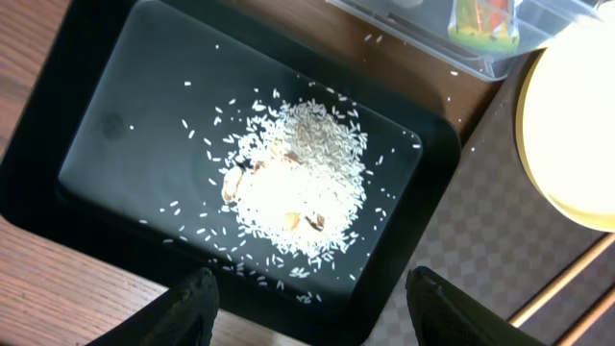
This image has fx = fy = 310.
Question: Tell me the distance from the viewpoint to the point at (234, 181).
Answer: Roughly 9.5 inches.

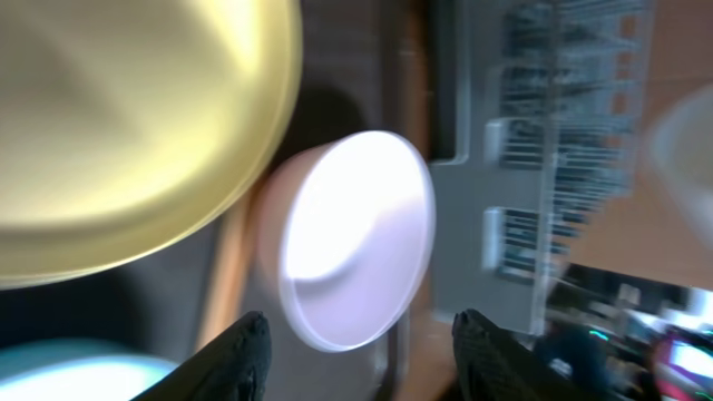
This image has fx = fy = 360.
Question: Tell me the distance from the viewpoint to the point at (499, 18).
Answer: Roughly 10.1 inches.

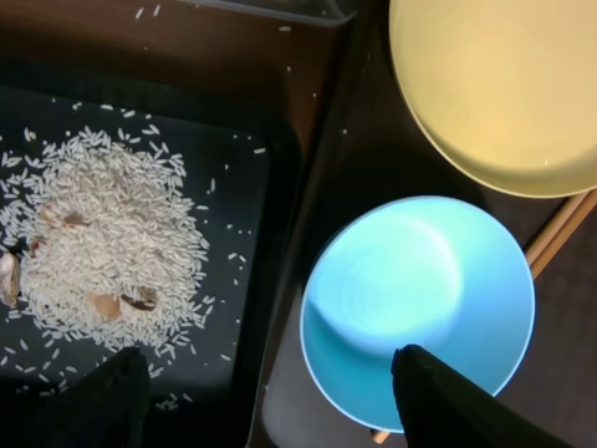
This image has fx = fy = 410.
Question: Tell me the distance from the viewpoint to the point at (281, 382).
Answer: Roughly 9.6 inches.

